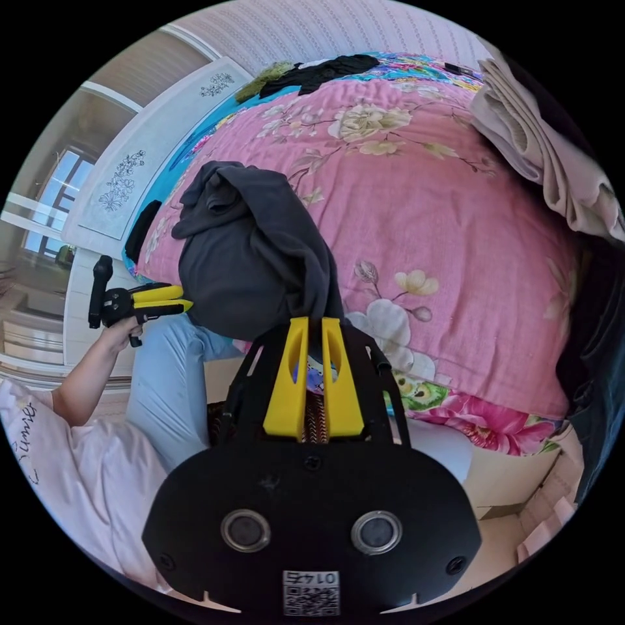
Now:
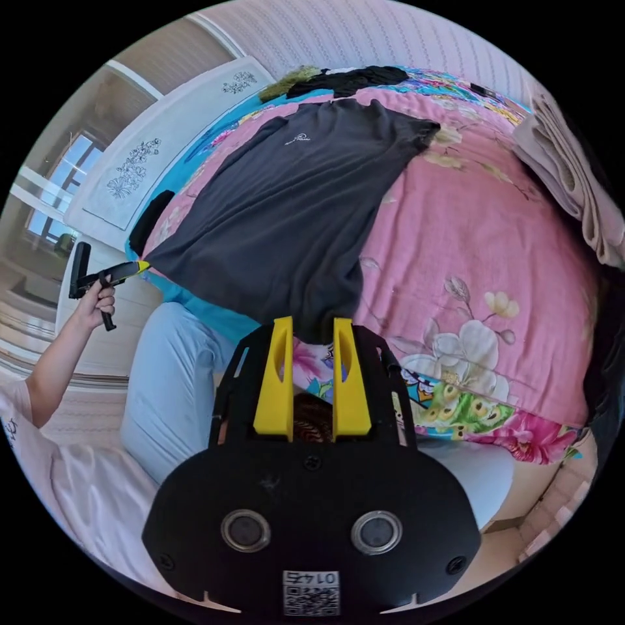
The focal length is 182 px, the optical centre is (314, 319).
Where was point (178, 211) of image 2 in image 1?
[164, 222]
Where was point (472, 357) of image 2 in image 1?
[383, 334]
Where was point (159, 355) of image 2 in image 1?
[157, 347]
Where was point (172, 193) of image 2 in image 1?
[159, 203]
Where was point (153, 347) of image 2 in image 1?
[151, 341]
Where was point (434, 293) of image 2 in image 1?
[344, 278]
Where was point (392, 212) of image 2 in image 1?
[319, 210]
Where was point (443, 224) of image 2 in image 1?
[362, 214]
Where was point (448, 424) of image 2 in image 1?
hidden
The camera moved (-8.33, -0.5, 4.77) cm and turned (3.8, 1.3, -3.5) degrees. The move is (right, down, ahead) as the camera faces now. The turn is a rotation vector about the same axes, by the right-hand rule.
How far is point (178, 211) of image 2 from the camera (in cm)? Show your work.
Same point in image 1: (164, 222)
Lens distortion: too large to triangulate
Depth by eye ≈ 38.3 cm
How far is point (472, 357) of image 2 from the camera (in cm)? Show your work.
Same point in image 1: (383, 334)
Lens distortion: too large to triangulate
Depth by eye ≈ 13.0 cm
